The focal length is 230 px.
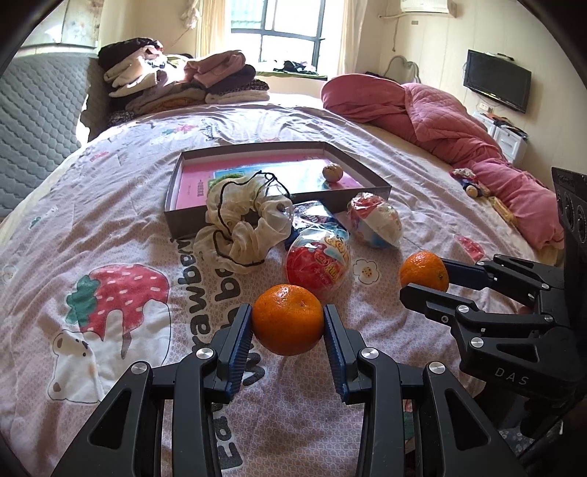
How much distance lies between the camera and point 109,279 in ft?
0.550

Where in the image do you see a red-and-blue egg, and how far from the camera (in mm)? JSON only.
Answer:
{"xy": [317, 263], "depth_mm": 158}

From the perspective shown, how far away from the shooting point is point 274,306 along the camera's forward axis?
4.15 inches

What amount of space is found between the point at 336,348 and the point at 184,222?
206 mm

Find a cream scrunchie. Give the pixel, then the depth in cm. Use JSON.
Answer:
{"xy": [243, 224], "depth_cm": 19.1}

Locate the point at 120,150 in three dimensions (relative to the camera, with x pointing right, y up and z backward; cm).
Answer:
(-45.8, 27.3, -44.2)

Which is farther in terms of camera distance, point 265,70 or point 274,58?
point 274,58

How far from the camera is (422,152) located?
0.664m

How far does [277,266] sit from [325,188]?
0.179 metres

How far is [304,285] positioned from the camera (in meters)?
0.160

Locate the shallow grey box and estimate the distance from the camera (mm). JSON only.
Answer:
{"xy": [369, 171], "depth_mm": 339}

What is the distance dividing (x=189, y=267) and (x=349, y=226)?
0.597 ft

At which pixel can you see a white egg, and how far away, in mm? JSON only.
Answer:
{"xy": [375, 220], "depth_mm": 215}

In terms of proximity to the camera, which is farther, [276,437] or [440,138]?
[440,138]

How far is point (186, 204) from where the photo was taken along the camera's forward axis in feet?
0.906

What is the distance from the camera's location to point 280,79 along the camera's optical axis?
228.1cm

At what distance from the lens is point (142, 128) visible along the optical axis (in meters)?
0.582

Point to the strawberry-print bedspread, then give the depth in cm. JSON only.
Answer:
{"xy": [110, 228], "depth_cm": 23.3}

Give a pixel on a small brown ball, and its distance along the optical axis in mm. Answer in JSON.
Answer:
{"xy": [332, 171], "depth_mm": 335}

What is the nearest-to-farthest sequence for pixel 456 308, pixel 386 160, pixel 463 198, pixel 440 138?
pixel 456 308
pixel 463 198
pixel 386 160
pixel 440 138

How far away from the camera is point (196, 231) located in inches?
9.32

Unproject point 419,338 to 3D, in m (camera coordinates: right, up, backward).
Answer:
(0.111, -0.074, -0.161)

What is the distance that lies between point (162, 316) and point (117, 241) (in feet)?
0.461
